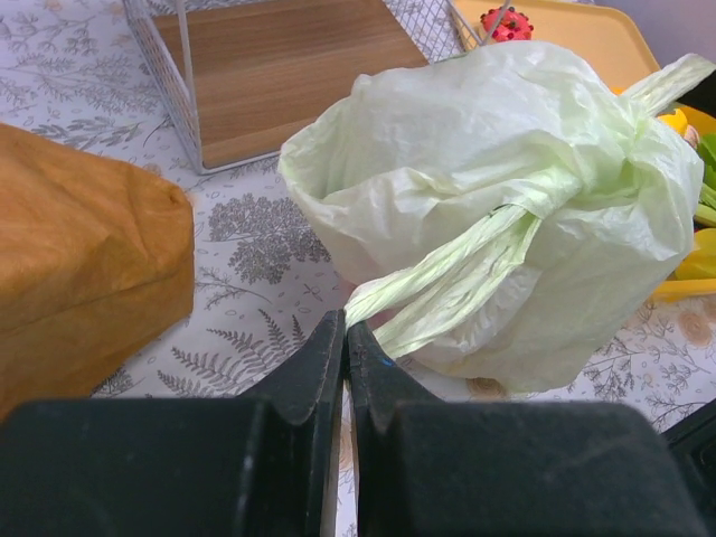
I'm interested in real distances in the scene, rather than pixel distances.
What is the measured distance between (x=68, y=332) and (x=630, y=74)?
73.3 centimetres

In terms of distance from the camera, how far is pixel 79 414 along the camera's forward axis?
0.033 m

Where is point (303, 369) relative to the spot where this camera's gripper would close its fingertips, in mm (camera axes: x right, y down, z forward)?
(-8, 3, -55)

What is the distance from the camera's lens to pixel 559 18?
626mm

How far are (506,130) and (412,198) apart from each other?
51 mm

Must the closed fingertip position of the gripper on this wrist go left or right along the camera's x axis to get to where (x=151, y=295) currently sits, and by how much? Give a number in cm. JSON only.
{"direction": "left", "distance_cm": 12.3}

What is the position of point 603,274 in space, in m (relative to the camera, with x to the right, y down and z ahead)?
(0.127, 0.001, 0.217)

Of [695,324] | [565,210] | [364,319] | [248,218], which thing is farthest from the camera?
[695,324]

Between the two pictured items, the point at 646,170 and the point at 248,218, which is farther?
the point at 248,218

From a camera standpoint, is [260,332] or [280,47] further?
[280,47]

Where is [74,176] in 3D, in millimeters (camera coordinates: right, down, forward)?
(-160, -56, 252)

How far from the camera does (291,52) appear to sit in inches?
18.35

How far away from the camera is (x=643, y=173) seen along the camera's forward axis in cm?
19.5

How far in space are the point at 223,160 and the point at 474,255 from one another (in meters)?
0.291

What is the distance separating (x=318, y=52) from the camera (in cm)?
47.5

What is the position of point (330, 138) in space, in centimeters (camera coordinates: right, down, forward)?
(-1.0, -7.2, 23.5)

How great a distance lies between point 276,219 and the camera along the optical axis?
1.297ft

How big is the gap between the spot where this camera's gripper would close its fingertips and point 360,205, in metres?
0.069

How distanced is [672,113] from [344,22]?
0.383 metres

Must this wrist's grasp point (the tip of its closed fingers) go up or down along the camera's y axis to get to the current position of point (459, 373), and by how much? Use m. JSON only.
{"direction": "down", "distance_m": 0.055}

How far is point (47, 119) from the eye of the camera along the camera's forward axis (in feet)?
1.260

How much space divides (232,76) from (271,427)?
1.515ft

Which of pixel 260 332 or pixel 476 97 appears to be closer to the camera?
pixel 476 97

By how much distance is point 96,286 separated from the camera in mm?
225

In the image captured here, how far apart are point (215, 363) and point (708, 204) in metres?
0.529

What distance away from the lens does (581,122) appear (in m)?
0.195

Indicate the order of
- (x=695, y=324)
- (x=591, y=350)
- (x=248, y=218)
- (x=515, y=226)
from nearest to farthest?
(x=515, y=226), (x=591, y=350), (x=248, y=218), (x=695, y=324)
